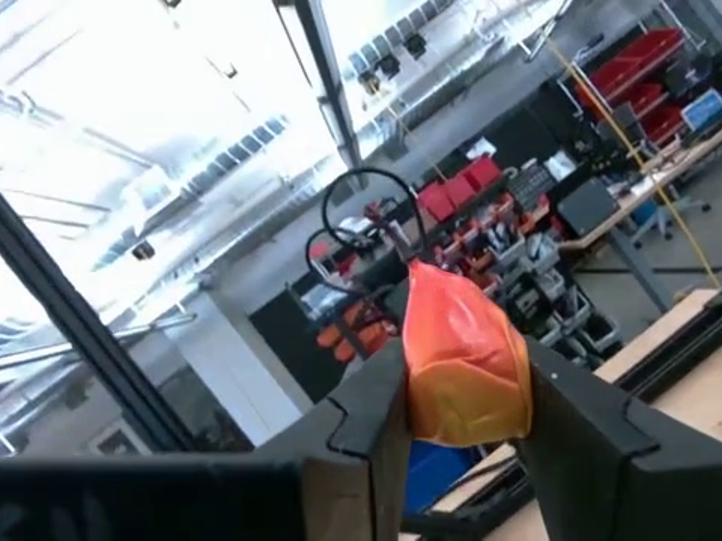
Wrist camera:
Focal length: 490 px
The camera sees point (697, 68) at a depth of 164 inches.
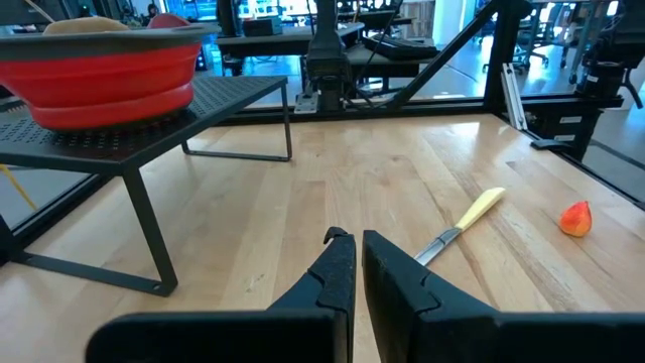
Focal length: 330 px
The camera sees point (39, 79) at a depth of 9 inches.
